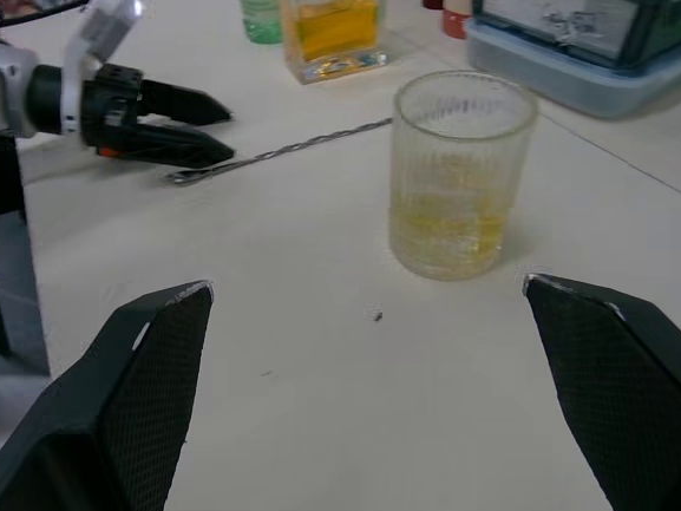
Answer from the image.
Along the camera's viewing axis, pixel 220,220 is 30.5 cm out.
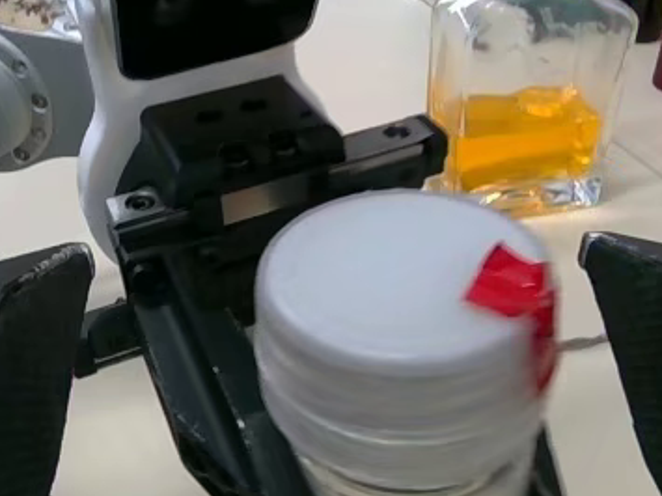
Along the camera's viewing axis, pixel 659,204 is 43.4 cm out.
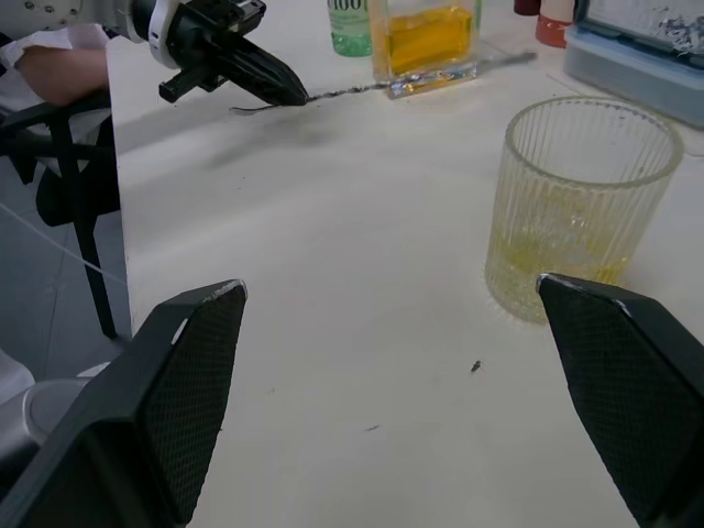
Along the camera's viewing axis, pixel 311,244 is 28.1 cm out.
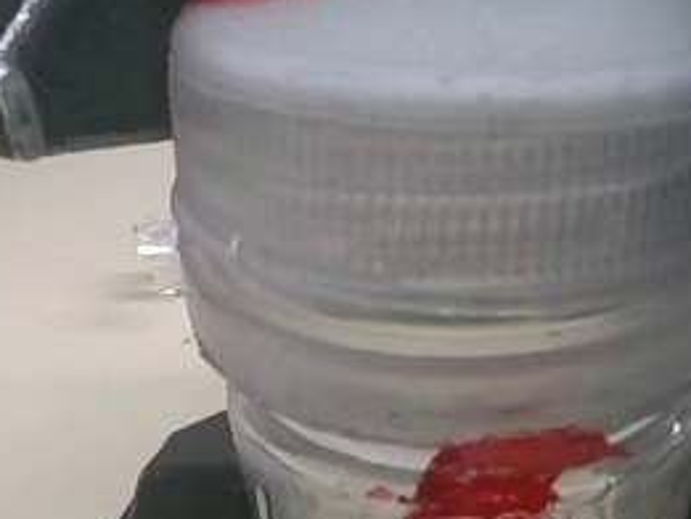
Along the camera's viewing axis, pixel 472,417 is 5.6 cm out.
